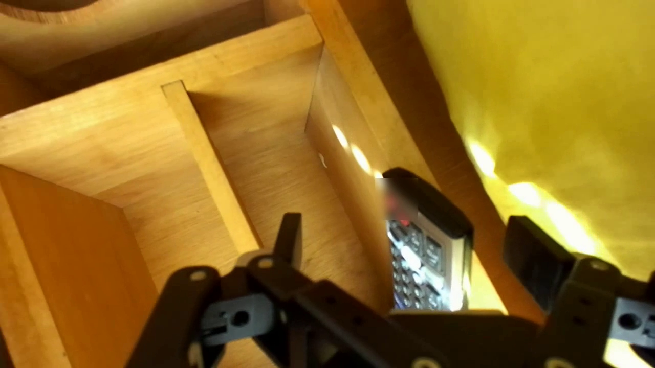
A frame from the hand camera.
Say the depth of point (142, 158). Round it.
9in
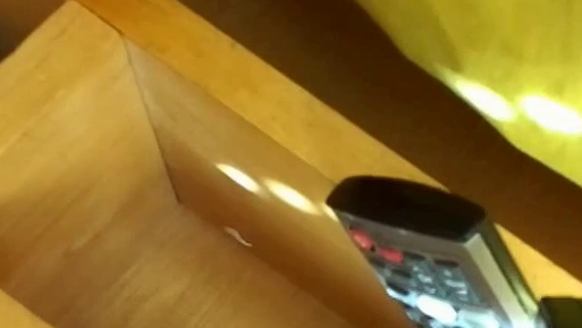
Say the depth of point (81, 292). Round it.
14in
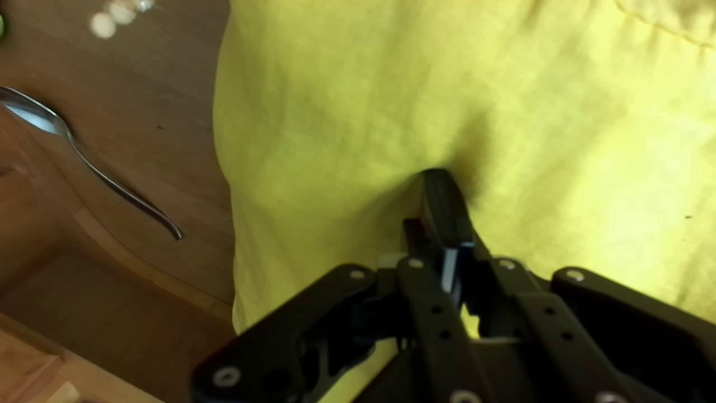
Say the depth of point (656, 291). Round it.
8in
